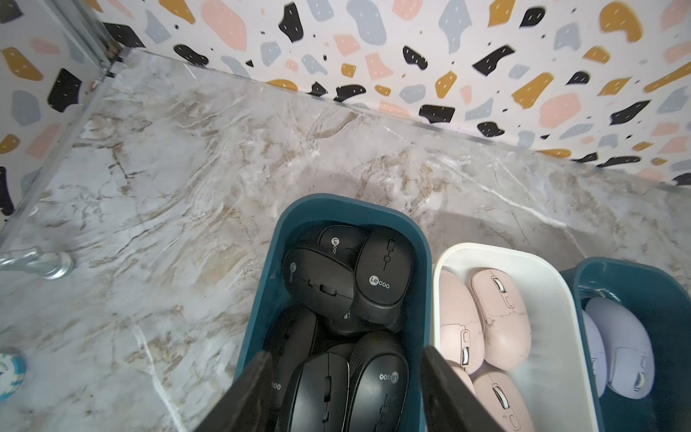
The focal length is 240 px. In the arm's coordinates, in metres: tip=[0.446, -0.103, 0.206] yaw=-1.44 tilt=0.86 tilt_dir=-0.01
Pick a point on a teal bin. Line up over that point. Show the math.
Teal bin: pixel (317, 209)
Where the gripper would land: (316, 341)
Offset right in the image: about -0.004 m
Offset up in the image: about 0.127 m
Image right, in the arm's axes = (cos(yaw), sin(yaw)) = (cos(-1.44), sin(-1.44)) = (0.130, -0.991)
Image up, in the arm's axes = (-sin(yaw), cos(yaw)) = (0.991, 0.130)
Move = offset right * image right + offset up * image up = -0.004 * (0.130, -0.991) + 0.127 * (0.991, 0.130) = (0.125, 0.020) m
Target = tip + move = (0.446, -0.103) + (0.125, 0.020) = (0.571, -0.083) m
Distance to move = sqrt(0.125^2 + 0.020^2) = 0.127 m
Lined up to begin with (within 0.02 m)? 0.127 >= 0.02, so no
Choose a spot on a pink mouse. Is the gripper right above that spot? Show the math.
Pink mouse: pixel (507, 333)
Where the gripper would land: (316, 341)
Offset right in the image: about 0.213 m
Offset up in the image: about 0.005 m
Image right, in the arm's axes = (cos(yaw), sin(yaw)) = (cos(-1.44), sin(-1.44)) = (0.130, -0.991)
Image up, in the arm's axes = (-sin(yaw), cos(yaw)) = (0.991, 0.130)
Move = offset right * image right + offset up * image up = 0.213 * (0.130, -0.991) + 0.005 * (0.991, 0.130) = (0.033, -0.210) m
Target = tip + move = (0.446, -0.103) + (0.033, -0.210) = (0.479, -0.313) m
Distance to move = sqrt(0.033^2 + (-0.210)^2) = 0.213 m
Lined up (within 0.02 m)? 0.213 >= 0.02, so no
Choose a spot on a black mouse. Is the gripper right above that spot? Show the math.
Black mouse: pixel (385, 260)
Where the gripper would land: (316, 341)
Offset right in the image: about 0.068 m
Offset up in the image: about 0.073 m
Image right, in the arm's axes = (cos(yaw), sin(yaw)) = (cos(-1.44), sin(-1.44)) = (0.130, -0.991)
Image up, in the arm's axes = (-sin(yaw), cos(yaw)) = (0.991, 0.130)
Move = offset right * image right + offset up * image up = 0.068 * (0.130, -0.991) + 0.073 * (0.991, 0.130) = (0.081, -0.058) m
Target = tip + move = (0.446, -0.103) + (0.081, -0.058) = (0.527, -0.161) m
Distance to move = sqrt(0.081^2 + (-0.058)^2) = 0.100 m
Lined up (within 0.02 m)? 0.100 >= 0.02, so no
